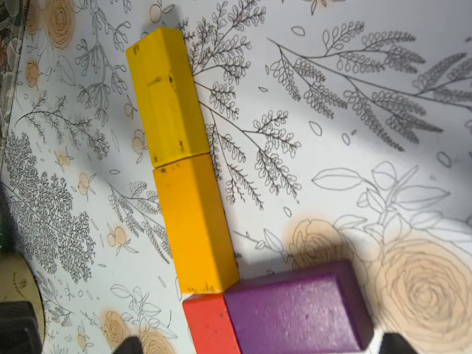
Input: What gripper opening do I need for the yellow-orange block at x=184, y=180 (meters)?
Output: About 0.030 meters.
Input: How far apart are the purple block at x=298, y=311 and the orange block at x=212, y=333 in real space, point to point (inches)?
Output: About 2.1 inches.
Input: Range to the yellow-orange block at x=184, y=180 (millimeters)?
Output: About 171 millimeters.
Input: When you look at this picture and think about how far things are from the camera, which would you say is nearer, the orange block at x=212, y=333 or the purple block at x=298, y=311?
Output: The purple block.
